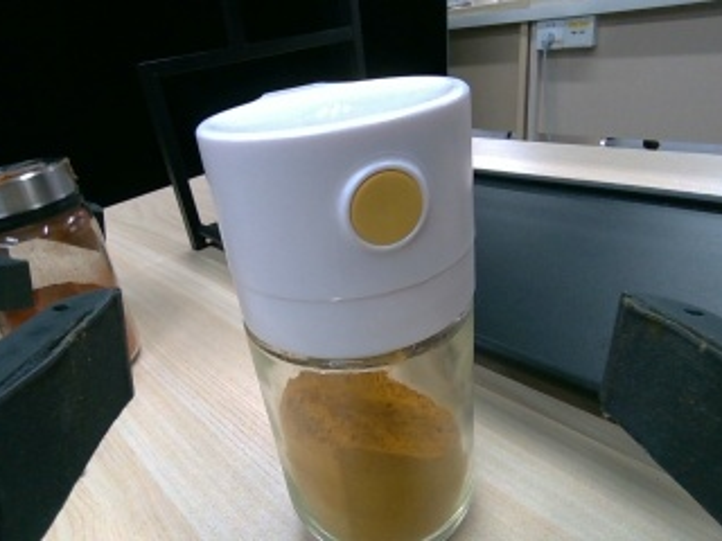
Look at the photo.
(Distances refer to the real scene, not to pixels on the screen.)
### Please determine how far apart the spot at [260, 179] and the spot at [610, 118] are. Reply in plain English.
My estimate is 166.4 cm.

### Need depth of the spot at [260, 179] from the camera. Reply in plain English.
9.2 cm.

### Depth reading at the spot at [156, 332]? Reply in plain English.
Around 28.3 cm.

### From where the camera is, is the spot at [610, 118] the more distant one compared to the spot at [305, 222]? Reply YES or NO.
YES.

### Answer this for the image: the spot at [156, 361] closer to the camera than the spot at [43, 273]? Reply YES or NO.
NO.

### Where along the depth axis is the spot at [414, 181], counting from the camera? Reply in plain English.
Estimated at 9.4 cm.

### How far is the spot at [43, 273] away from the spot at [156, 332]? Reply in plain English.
Somewhere around 8.1 cm.

